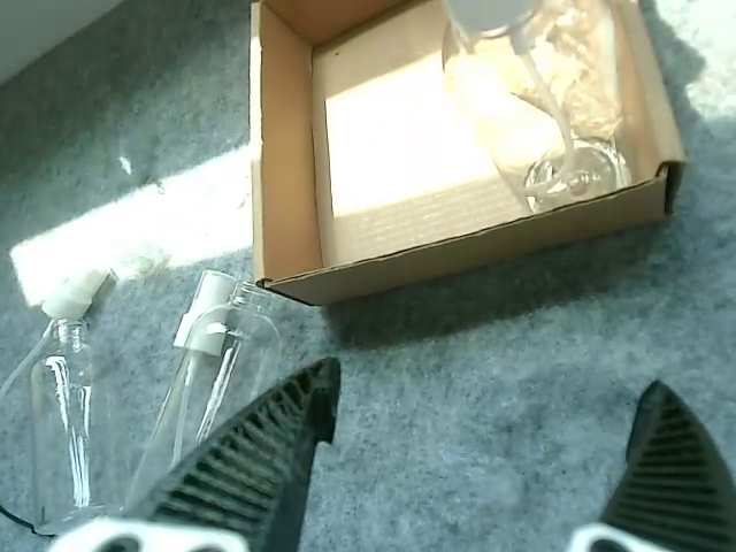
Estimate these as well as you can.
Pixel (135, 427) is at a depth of 11.0 inches.
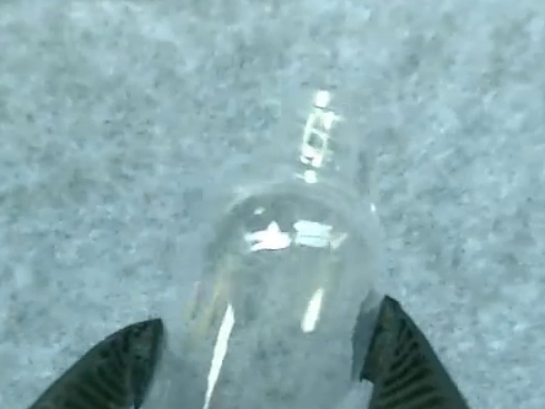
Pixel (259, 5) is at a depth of 4.7 inches.
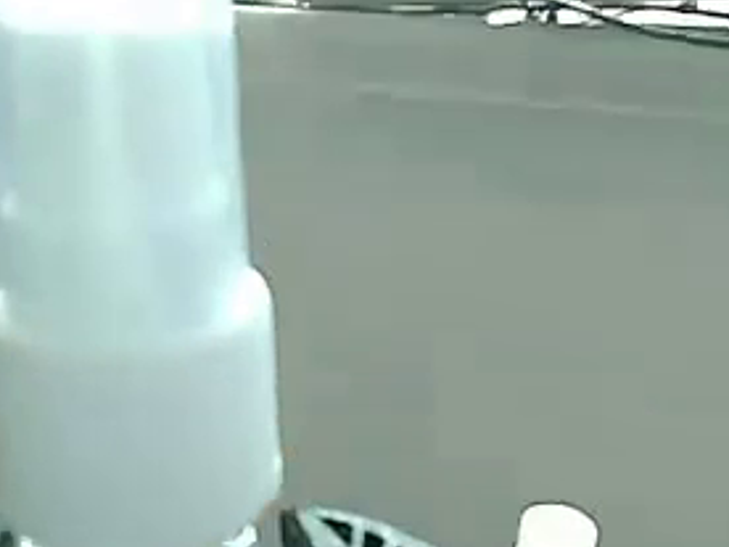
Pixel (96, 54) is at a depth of 3.5 inches.
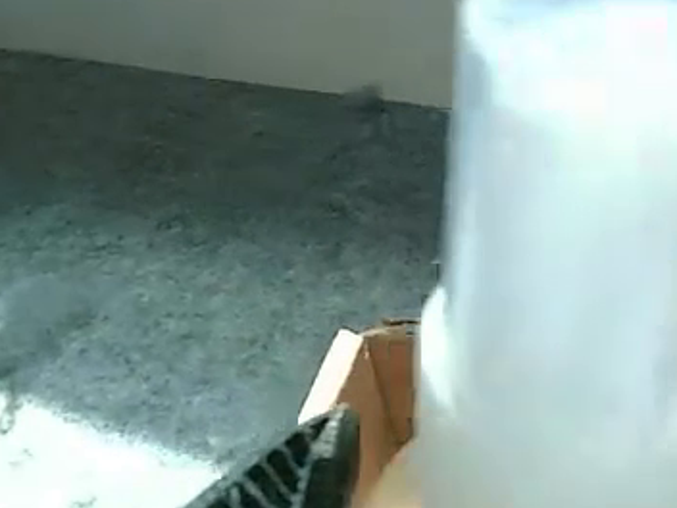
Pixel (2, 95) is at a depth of 16.4 inches.
